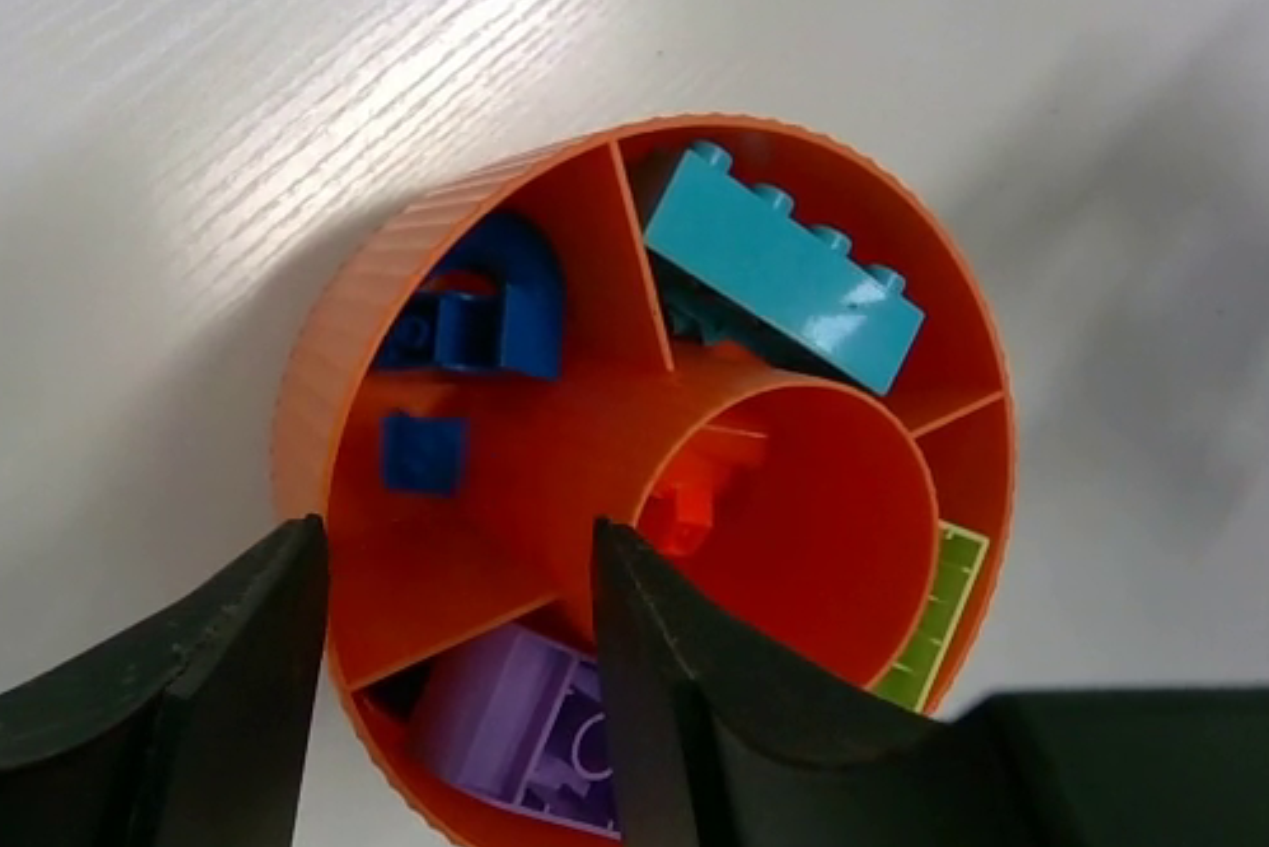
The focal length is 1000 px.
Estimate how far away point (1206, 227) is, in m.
0.348
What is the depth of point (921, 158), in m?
0.302
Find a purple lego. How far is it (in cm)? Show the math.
Location: (504, 728)
Opposite edges: (503, 804), (567, 649)
Span in pixels = √((567 − 503)² + (804 − 649)²) = 168 px
Actual span ≈ 3.1 cm
Distance = focal length × actual span / span in pixels = 1000 × 3.1 / 168 = 18.5 cm
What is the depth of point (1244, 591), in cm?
38.7
